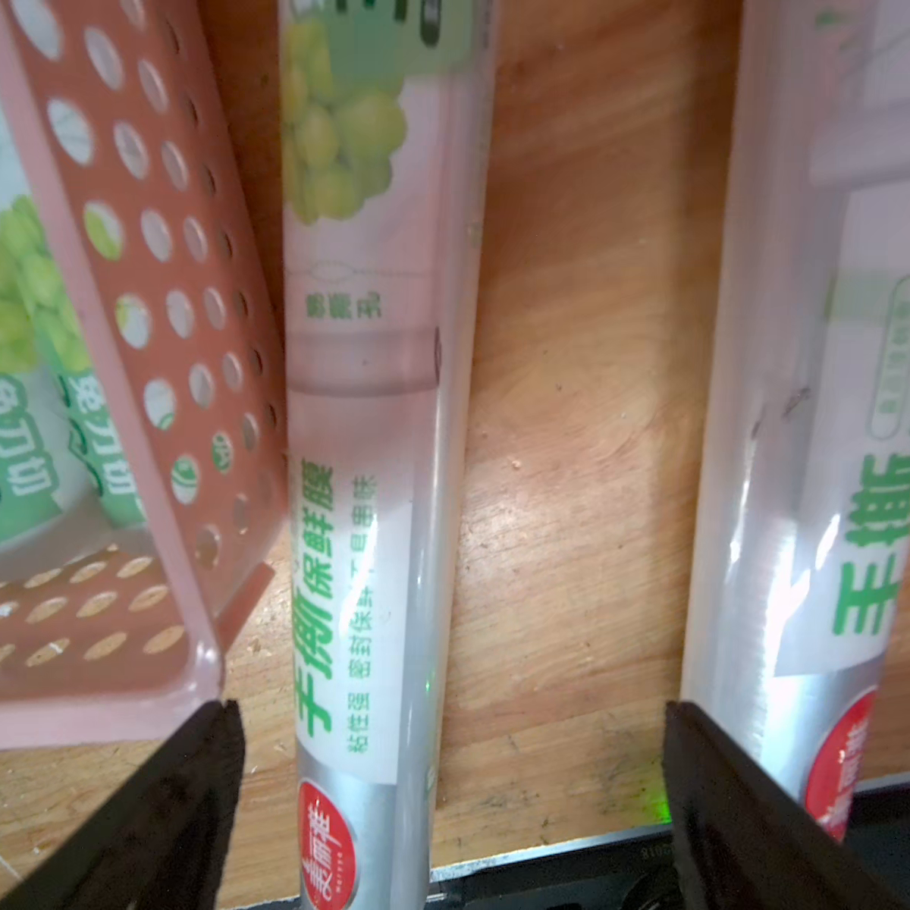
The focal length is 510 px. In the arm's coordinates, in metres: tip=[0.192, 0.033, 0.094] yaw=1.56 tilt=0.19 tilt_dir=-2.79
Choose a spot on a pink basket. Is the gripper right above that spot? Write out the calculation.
Pink basket: at (78, 655)
Going straight down, the gripper lands at: (481, 527)
Offset right in the picture ≈ -0.088 m
Offset up in the picture ≈ 0.000 m
Picture right, in the arm's axes = (cos(yaw), sin(yaw)) = (cos(1.56), sin(1.56)) = (0.011, 1.000)
Picture up, in the arm's axes = (-sin(yaw), cos(yaw)) = (-1.000, 0.011)
Move = offset right * picture right + offset up * picture up = -0.088 * (0.011, 1.000) + 0.000 * (-1.000, 0.011) = (-0.001, -0.088) m
New position = tip + move = (0.192, 0.033) + (-0.001, -0.088) = (0.191, -0.055) m
Length of the move = sqrt((-0.001)^2 + (-0.088)^2) = 0.088 m
Lined up (within 0.02 m)? 0.088 >= 0.02, so no
